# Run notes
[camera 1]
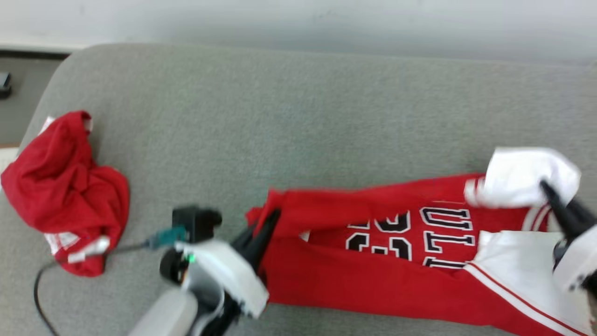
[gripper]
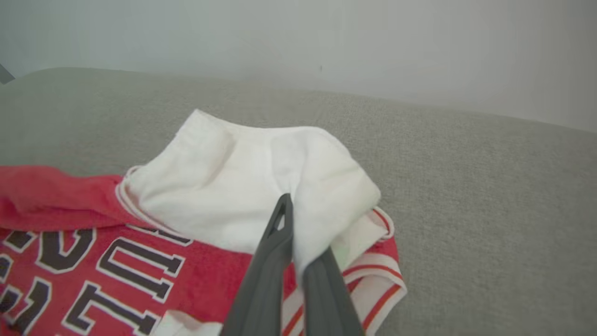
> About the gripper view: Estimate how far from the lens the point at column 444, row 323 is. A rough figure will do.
Around 131 mm
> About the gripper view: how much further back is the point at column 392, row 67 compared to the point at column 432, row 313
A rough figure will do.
Around 327 mm
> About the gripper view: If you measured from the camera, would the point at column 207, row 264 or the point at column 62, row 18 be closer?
The point at column 207, row 264
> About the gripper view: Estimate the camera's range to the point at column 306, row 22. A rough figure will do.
Around 446 mm
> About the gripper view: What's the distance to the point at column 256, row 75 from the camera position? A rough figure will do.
Around 589 mm
